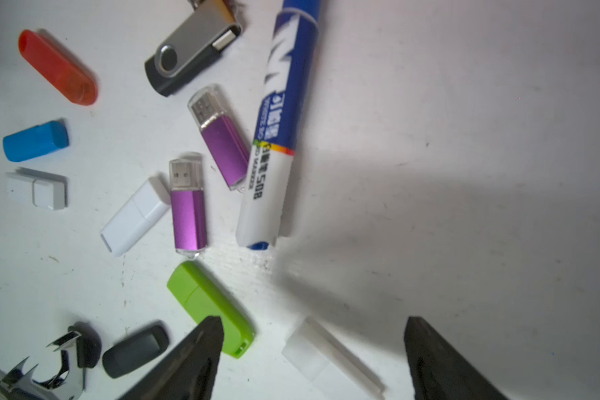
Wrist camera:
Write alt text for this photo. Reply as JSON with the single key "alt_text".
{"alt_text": "Assorted colorful USB flash drives and a marker scattered on a white surface, seen from a gripper camera."}
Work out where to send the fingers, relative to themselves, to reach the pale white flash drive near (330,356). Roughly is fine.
1 cm right, 3 cm down, 1 cm forward
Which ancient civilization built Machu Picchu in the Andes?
The Inca
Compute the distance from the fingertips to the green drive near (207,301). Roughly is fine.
6 cm
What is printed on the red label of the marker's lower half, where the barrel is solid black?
The marker's lower half is white, not black.
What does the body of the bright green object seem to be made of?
It seems to be made of plastic.
